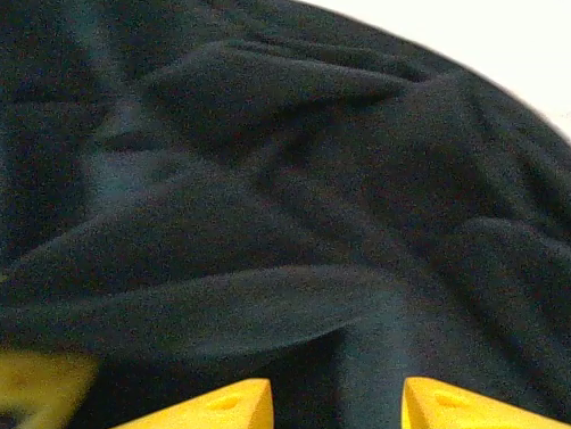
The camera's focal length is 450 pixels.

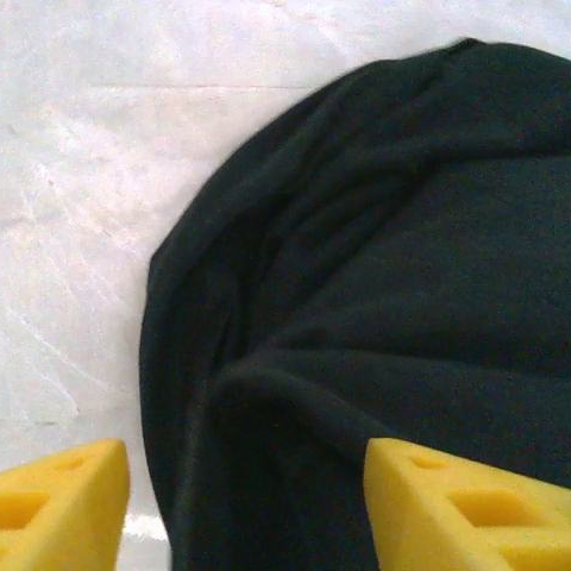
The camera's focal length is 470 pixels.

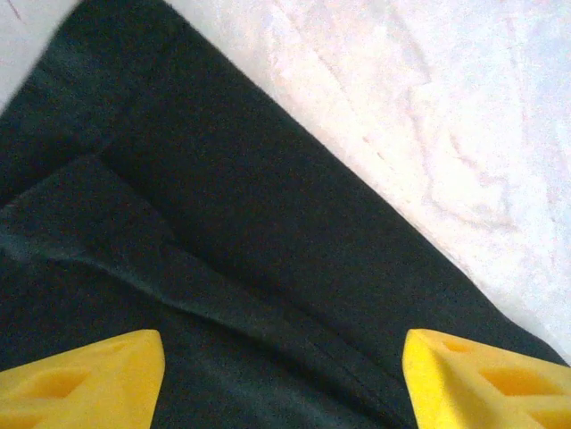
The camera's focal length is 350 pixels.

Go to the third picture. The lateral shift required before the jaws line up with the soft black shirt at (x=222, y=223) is 23 mm left.
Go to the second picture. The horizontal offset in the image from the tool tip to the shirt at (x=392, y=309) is 50 mm right.
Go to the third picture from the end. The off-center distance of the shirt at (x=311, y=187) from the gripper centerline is 9 mm left.
